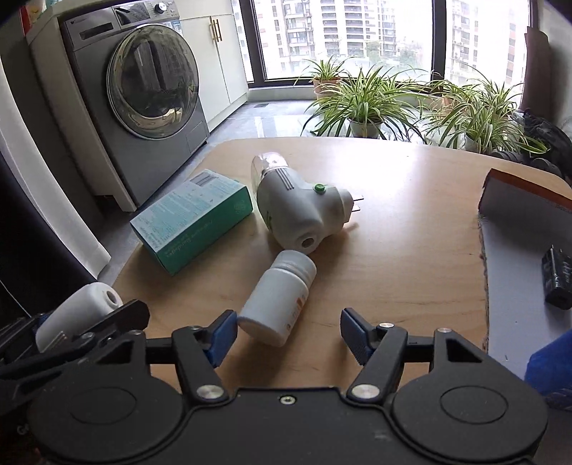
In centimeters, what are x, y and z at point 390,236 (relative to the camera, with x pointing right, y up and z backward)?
(8.5, 1.2, -21.1)

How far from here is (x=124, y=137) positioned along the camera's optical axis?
75.2 cm

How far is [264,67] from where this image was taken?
1.52m

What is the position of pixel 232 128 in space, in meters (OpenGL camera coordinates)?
(-0.312, 0.690, -1.364)

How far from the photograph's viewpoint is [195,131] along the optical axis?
3.666 feet

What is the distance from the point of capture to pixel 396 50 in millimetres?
1213

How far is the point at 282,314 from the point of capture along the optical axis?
13.0 cm

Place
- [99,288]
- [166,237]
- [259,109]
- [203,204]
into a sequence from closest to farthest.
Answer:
[99,288] < [166,237] < [203,204] < [259,109]

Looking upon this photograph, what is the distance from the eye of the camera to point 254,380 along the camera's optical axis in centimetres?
14.9

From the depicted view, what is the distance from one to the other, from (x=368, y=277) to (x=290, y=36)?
181.2cm

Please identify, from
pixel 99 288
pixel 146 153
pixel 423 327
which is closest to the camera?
pixel 99 288

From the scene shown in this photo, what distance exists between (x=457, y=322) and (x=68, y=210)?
2.891 feet

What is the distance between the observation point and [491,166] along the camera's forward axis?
10.58 inches

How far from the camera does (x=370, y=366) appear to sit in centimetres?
6.7

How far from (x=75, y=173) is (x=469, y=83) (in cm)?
218.1

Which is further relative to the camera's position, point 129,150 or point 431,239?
point 129,150

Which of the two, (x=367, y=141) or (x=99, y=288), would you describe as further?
(x=367, y=141)

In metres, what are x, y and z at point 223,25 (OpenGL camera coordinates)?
(-0.381, 1.331, -1.120)

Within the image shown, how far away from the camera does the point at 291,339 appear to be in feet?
0.54

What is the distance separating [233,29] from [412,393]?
1890 mm

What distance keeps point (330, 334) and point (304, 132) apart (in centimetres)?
121.0

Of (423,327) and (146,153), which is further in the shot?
(146,153)

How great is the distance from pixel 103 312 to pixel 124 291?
0.342 ft
